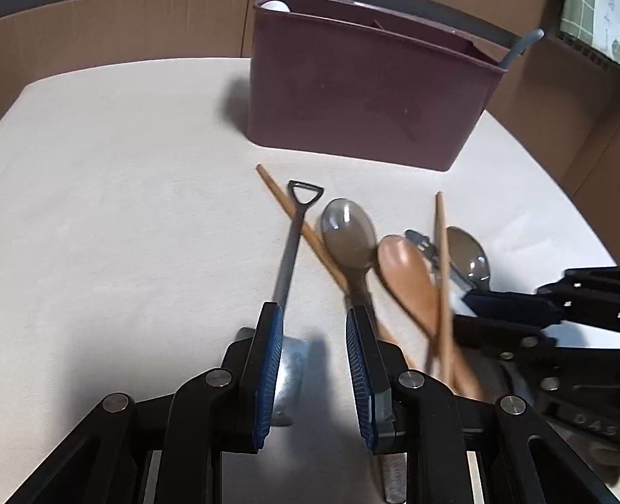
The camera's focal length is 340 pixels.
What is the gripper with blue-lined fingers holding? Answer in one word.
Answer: Nothing
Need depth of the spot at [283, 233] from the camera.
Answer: 196 mm.
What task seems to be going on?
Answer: The robot seems to be sorting utensils, perhaps putting them into the maroon container.
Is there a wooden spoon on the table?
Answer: Yes, a wooden spoon is lying on the table.
